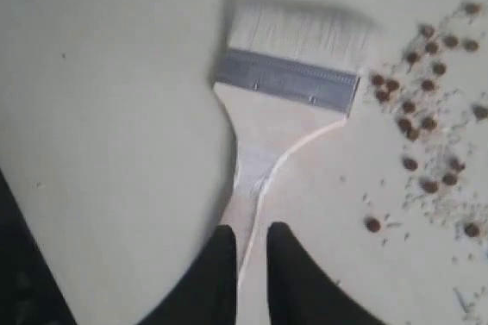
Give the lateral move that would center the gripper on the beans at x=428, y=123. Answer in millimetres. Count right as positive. +113
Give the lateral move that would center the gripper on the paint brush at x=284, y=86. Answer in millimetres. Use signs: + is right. +28
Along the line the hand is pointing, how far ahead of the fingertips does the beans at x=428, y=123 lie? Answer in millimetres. 147
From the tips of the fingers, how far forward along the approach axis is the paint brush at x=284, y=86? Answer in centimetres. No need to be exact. 18
